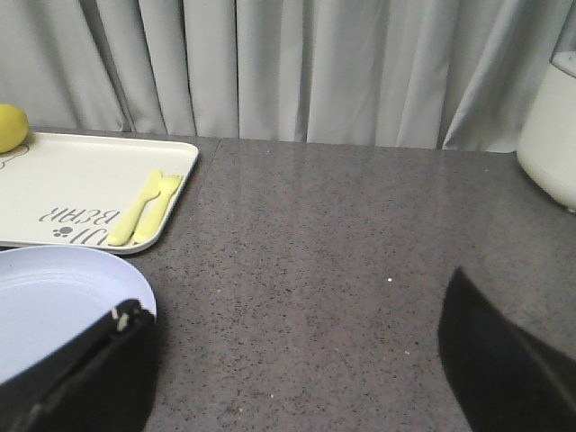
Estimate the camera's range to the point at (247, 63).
Around 26.5 inches.
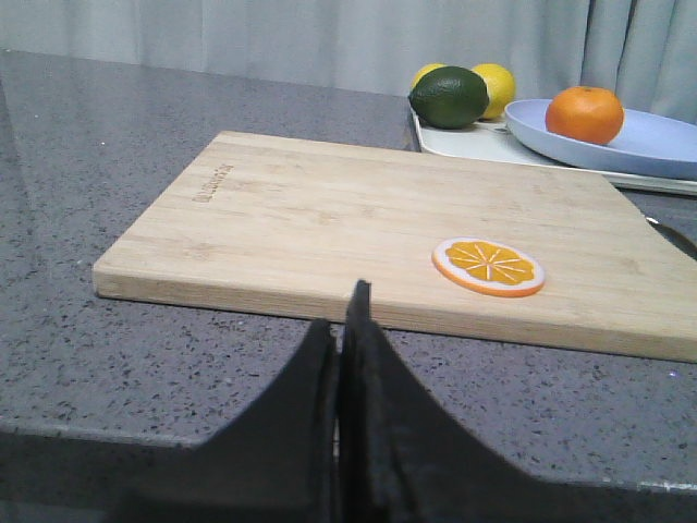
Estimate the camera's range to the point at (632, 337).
Around 10.0 inches.
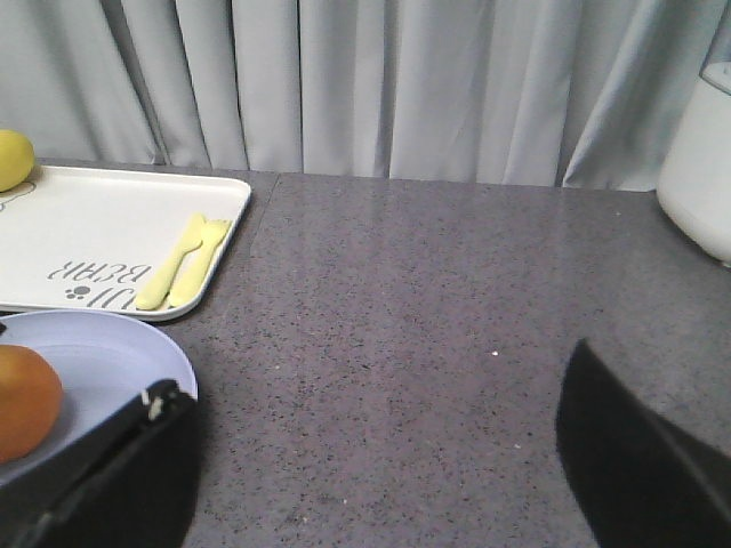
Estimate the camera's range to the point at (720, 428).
Around 15.8 inches.
